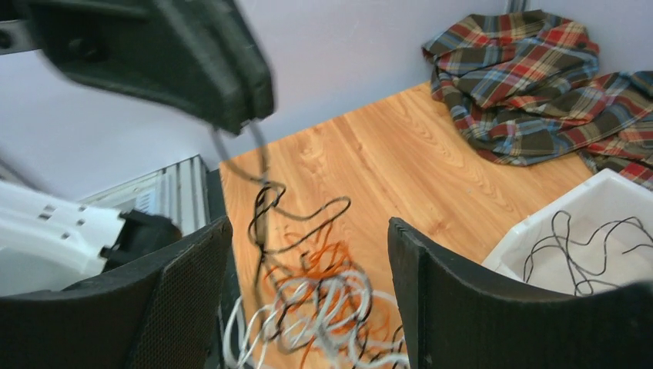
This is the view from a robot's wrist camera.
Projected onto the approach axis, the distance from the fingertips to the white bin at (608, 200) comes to 14.3 centimeters.
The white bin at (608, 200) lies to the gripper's right.
